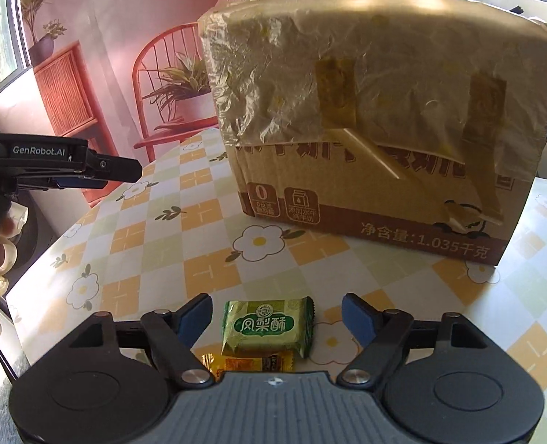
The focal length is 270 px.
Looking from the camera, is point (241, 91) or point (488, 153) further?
point (241, 91)

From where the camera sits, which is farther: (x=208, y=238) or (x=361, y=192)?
(x=208, y=238)

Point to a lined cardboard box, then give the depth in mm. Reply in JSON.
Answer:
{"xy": [381, 195], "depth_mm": 218}

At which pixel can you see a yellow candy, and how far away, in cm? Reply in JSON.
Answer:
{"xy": [247, 363], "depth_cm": 17.1}

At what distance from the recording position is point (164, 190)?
0.423m

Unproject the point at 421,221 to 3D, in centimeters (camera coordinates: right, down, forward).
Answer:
(12.8, -0.1, 21.3)

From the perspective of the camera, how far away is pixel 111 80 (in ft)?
2.183

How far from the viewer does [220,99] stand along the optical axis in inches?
9.12

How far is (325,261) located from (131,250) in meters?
0.238

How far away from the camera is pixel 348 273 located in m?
0.236

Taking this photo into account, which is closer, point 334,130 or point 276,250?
point 334,130

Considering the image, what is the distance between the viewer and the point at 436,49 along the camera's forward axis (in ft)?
0.414

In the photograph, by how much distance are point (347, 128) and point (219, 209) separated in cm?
20.9

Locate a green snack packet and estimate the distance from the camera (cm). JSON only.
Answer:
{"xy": [265, 328], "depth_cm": 18.7}

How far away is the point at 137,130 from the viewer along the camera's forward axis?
2.616ft

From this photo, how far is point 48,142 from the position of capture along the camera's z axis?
108mm

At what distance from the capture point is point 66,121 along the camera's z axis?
26.46 inches

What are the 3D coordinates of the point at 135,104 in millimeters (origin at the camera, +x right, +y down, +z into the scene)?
(-443, -381, 743)

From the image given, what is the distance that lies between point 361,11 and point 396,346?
184mm

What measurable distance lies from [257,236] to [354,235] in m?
0.103
